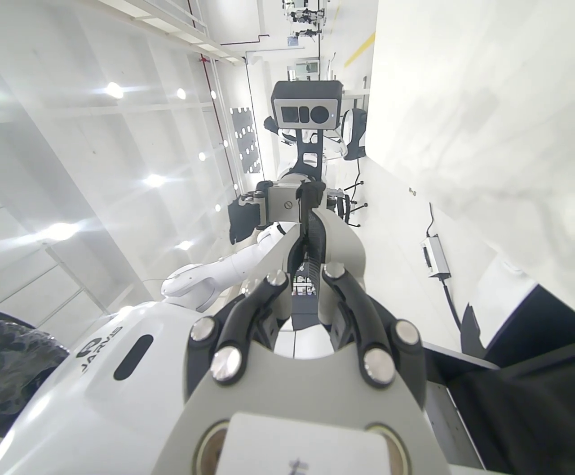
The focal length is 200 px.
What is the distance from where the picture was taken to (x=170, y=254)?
506.6 centimetres

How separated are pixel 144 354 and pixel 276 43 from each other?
7669mm

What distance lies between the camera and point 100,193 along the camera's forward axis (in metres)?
3.753

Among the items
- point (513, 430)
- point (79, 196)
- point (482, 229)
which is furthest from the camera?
point (79, 196)

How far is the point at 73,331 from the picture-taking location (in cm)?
353.3

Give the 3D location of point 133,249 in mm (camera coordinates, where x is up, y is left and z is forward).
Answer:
(-586, 3642, 4262)

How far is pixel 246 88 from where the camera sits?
659.1 centimetres

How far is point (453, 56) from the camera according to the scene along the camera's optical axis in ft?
0.791

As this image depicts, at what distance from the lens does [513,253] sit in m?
0.172

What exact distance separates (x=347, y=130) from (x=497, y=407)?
3105 millimetres

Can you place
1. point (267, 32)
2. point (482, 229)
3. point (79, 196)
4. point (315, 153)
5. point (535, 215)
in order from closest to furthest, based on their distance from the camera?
1. point (535, 215)
2. point (482, 229)
3. point (315, 153)
4. point (79, 196)
5. point (267, 32)

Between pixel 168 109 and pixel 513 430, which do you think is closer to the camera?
pixel 513 430

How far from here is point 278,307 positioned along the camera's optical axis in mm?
84

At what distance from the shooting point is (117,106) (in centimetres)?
404.1

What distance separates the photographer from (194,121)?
5.859 m

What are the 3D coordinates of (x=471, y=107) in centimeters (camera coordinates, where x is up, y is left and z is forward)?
(12.3, -17.9, 21.5)

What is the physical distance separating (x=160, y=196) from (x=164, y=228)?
0.772 metres

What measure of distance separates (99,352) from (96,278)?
516.5cm

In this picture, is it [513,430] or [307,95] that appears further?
[513,430]

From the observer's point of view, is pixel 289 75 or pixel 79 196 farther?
pixel 289 75

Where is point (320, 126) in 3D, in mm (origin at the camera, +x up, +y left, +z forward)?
(100, -16, 208)

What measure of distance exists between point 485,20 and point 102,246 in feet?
18.190

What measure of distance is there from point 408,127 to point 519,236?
0.847 ft
